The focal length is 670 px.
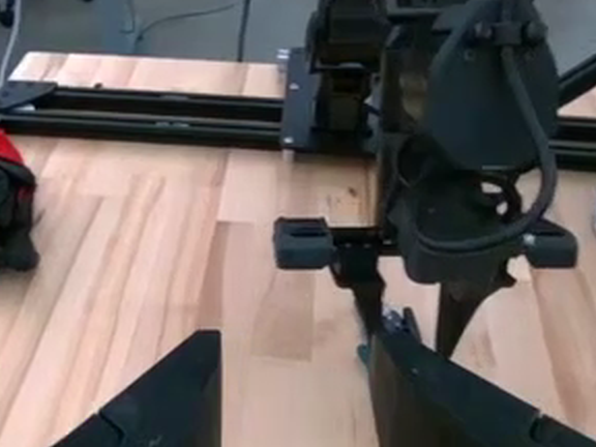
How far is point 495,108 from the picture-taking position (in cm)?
31.5

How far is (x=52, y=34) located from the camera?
8.936ft

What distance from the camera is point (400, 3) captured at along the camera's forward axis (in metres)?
0.36

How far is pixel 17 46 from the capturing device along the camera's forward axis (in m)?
2.62

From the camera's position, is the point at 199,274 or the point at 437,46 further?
the point at 199,274

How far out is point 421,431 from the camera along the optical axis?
84 millimetres

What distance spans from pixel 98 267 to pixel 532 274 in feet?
1.22

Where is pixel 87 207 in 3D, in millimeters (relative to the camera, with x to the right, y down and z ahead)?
(-200, -15, 622)

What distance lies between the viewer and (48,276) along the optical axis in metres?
0.55

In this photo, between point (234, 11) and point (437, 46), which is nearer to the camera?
point (437, 46)

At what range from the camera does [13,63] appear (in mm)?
2549

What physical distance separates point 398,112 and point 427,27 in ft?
0.18

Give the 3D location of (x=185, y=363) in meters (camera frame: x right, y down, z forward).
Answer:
(-0.016, 0.019, 0.090)

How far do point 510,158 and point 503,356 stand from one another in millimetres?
250

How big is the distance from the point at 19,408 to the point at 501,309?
1.252ft

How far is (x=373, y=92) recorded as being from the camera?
2.267ft

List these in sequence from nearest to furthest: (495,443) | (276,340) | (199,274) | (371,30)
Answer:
(495,443), (276,340), (199,274), (371,30)

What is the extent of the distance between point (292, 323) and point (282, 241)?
14.6 cm

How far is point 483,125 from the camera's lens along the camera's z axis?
0.32m

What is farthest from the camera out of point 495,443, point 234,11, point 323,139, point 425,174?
point 234,11

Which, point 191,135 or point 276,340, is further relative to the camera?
point 191,135

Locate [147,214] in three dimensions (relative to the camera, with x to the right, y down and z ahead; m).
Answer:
(-0.142, -0.009, 0.620)

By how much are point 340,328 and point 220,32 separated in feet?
8.05
